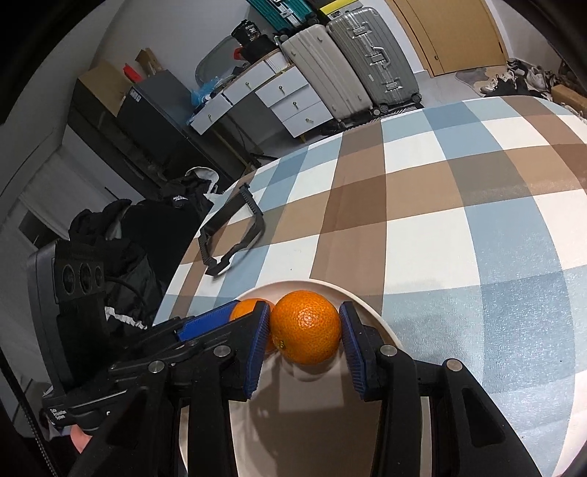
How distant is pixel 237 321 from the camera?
0.412 feet

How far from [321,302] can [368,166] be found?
173 millimetres

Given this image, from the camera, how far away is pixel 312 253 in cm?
20.3

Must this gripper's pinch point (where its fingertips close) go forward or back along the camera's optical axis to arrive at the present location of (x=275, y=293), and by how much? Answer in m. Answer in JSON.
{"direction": "forward", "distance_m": 0.036}

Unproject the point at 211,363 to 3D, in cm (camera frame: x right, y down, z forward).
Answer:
(-3.3, 3.9, 6.8)

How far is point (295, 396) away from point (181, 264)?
1.198ft

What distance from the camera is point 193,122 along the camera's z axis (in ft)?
4.607

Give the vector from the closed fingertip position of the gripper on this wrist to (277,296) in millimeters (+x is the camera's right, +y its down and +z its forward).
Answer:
(-21, -5, 35)

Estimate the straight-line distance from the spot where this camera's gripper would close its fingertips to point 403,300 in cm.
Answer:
6.2

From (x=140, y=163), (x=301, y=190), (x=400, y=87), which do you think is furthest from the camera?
(x=140, y=163)

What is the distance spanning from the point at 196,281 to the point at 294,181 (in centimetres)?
21.0

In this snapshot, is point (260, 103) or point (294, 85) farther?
point (260, 103)

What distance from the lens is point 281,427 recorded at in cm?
11.8

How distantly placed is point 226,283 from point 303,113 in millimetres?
1482

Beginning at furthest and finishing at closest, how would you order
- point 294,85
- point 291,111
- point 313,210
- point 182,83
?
point 182,83 → point 291,111 → point 294,85 → point 313,210

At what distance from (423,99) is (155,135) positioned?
2.149m

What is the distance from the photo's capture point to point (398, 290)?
0.136 m

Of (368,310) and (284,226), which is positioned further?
(284,226)

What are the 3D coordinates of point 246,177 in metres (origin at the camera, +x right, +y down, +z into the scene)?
(-0.121, -0.163, 0.447)

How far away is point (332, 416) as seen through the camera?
108 mm

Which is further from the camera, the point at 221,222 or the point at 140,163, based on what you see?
the point at 140,163

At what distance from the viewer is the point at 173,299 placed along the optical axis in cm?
33.2

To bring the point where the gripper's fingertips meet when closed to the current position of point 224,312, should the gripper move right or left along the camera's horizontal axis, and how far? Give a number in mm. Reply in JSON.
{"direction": "left", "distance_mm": 65}

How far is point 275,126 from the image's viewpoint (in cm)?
185.9

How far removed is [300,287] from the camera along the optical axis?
0.153 metres

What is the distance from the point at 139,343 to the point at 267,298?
0.112 metres

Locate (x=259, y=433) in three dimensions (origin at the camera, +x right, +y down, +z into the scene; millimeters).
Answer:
(-33, 130, 123)
